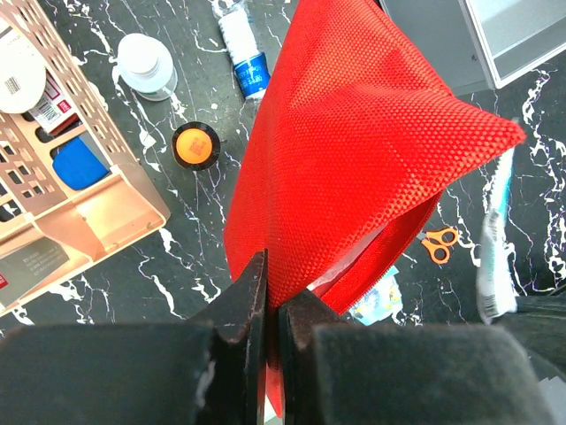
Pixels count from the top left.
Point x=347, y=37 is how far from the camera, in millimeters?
Point x=347, y=37 sits about 118mm away.
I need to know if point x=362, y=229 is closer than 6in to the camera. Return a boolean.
True
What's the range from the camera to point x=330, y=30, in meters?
0.12m from the camera.
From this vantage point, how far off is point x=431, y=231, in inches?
Estimated at 18in.
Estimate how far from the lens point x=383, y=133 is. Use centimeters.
9cm, roughly.
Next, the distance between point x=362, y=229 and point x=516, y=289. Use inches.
The distance is about 21in.
